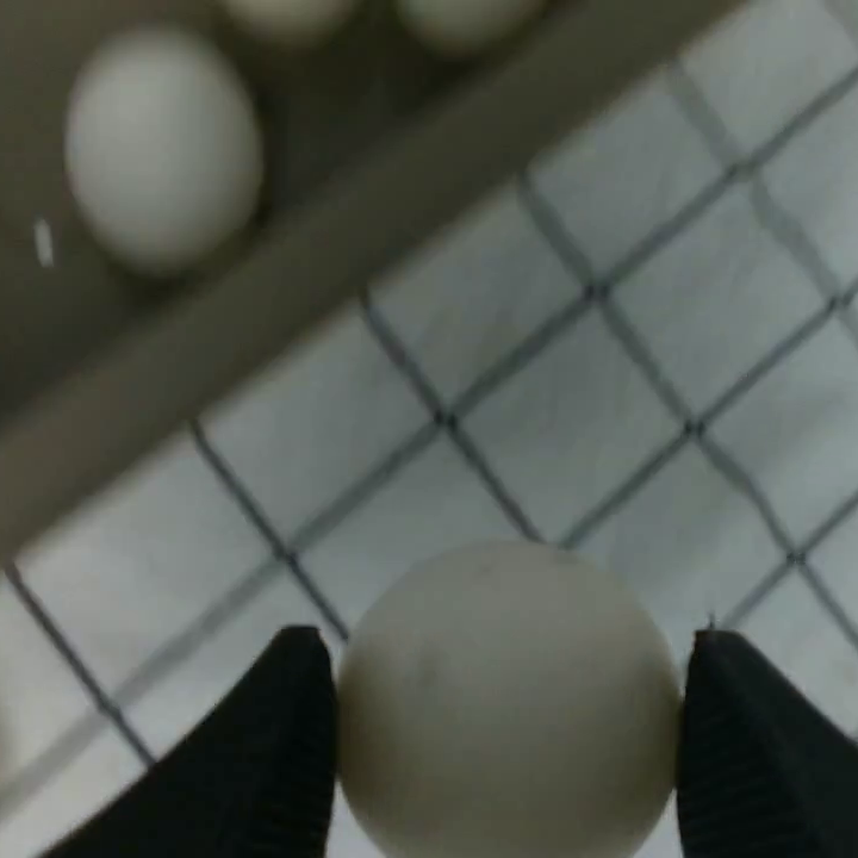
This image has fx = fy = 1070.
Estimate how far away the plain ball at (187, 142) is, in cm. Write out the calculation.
Physical size ≈ 3.6 cm
Endpoints: (69, 177), (256, 123)
Size in pixels = √((256 − 69)² + (177 − 123)²) = 195 px
Depth = focal length × physical size ÷ size in pixels = 1070 × 3.6 ÷ 195 = 19.8 cm
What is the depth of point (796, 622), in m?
0.245
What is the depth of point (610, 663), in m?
0.116
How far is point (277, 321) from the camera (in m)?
0.115
